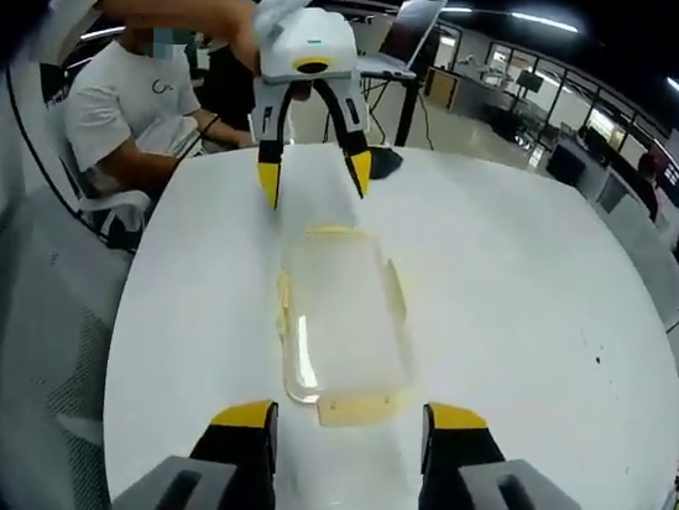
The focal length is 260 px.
(1) Which is closer: the surface at (210,233), the surface at (320,427)?
Solution: The surface at (320,427) is nearer the lens.
(2) Estimate the distance from the camera to the surface at (171,380).
Solution: 16.7cm.
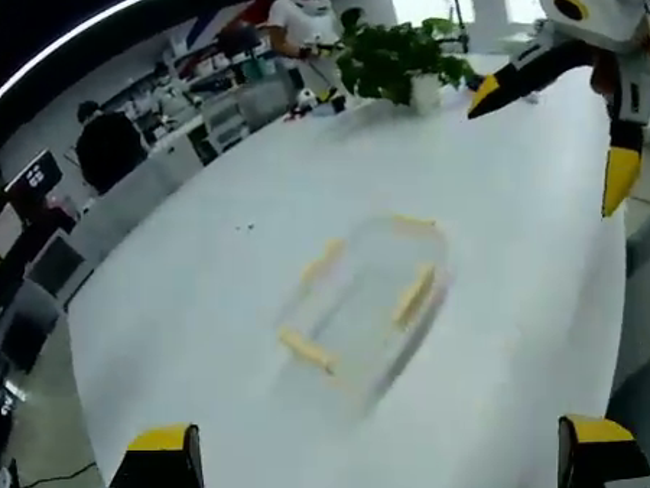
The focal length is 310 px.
(3) Which is closer: the surface at (578,117), the surface at (198,381)?
Solution: The surface at (198,381) is nearer the lens.
(4) Estimate the distance from the camera to the surface at (386,57).
Solution: 65.3cm.
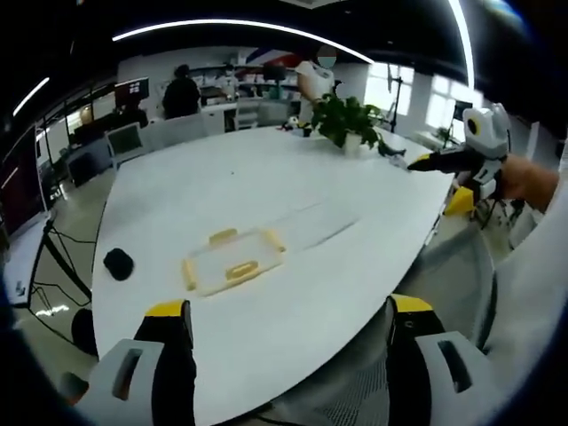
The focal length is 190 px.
(5) Which is closer: the surface at (447,180), the surface at (268,364)?
Solution: The surface at (268,364) is nearer the lens.
(6) Estimate the distance from the camera to the white tabletop near (266,177).
Solution: 61.6cm.
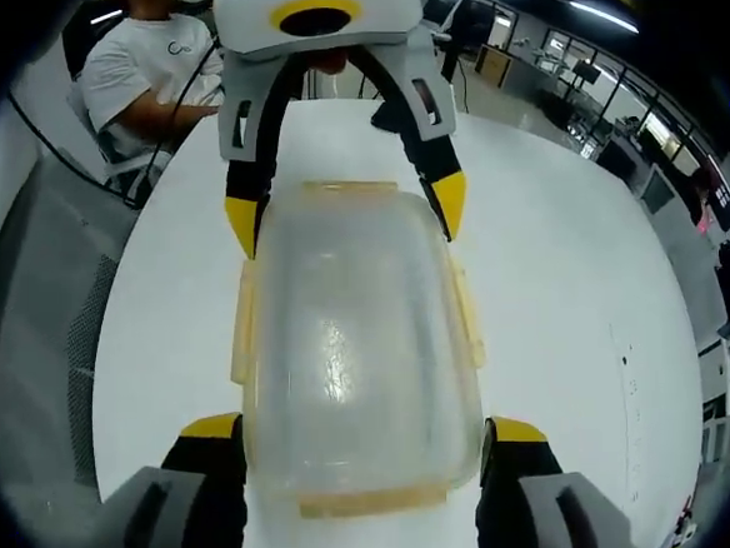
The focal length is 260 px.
(7) Which is closer: the surface at (201,158), the surface at (479,109)?
Solution: The surface at (201,158) is nearer the lens.
(8) Estimate the distance from the camera to the surface at (495,195).
Solution: 29.9cm.
